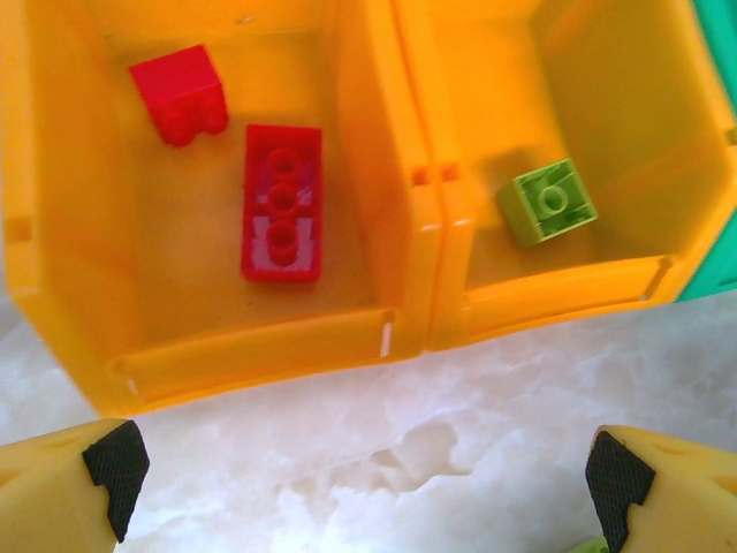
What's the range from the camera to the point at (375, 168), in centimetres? 16.9
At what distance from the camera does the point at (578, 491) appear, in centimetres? 21.3
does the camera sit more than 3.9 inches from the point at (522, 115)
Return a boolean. true
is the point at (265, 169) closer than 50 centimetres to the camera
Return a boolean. true
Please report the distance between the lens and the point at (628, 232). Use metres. 0.210
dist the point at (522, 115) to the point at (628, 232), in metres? 0.081
